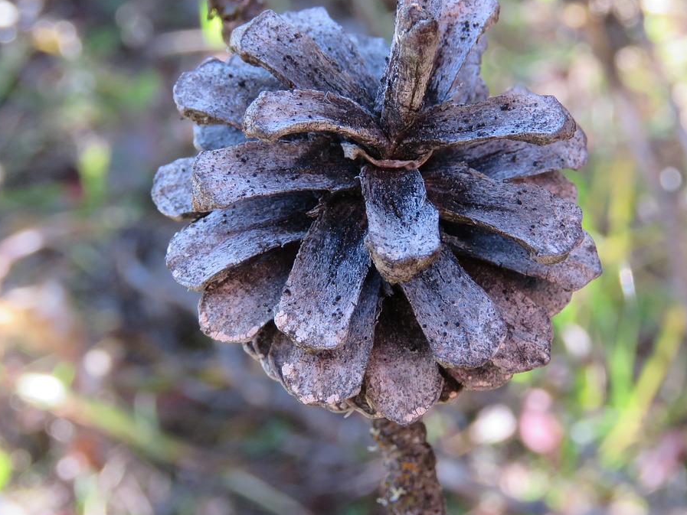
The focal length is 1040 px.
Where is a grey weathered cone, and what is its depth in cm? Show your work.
Position in the image: (377, 203)
Edges: (212, 58), (541, 364)
Apparent size = √((541 - 212)² + (364 - 58)²) = 449 px
Real size ≈ 4.6 cm
Depth = focal length · real size / apparent size = 1040 · 4.6 / 449 = 10.7 cm
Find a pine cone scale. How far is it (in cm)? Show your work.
Position in the image: (268, 172)
Edges: (191, 180), (348, 162)
Apparent size = √((348 - 191)² + (180 - 162)²) = 158 px
Real size ≈ 1.6 cm
Depth = focal length · real size / apparent size = 1040 · 1.6 / 158 = 10.5 cm
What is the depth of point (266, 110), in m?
0.10
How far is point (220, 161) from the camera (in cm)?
10.3
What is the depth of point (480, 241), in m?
0.11
